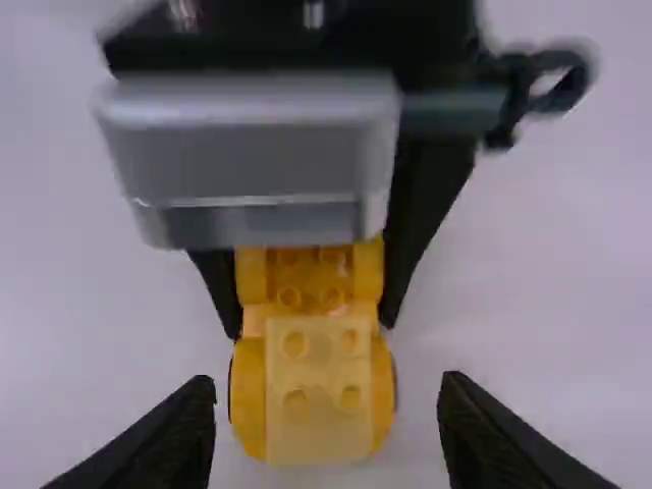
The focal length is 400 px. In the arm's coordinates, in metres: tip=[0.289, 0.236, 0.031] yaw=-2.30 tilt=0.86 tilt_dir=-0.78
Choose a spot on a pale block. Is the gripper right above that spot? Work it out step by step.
Pale block: pixel (318, 391)
Going straight down, the gripper lands at: (324, 401)
Offset right in the picture ≈ -0.001 m
Offset up in the picture ≈ 0.003 m
Picture right, in the arm's axes = (cos(yaw), sin(yaw)) = (cos(-2.30), sin(-2.30)) = (-0.666, -0.746)
Picture up, in the arm's axes = (-sin(yaw), cos(yaw)) = (0.746, -0.666)
Move = offset right * picture right + offset up * picture up = -0.001 * (-0.666, -0.746) + 0.003 * (0.746, -0.666) = (0.003, -0.001) m
Goal = tip + move = (0.289, 0.236) + (0.003, -0.001) = (0.292, 0.235) m
Length of the move = sqrt(0.003^2 + (-0.001)^2) = 0.003 m
Lined up (within 0.02 m)? 0.003 < 0.02, so yes
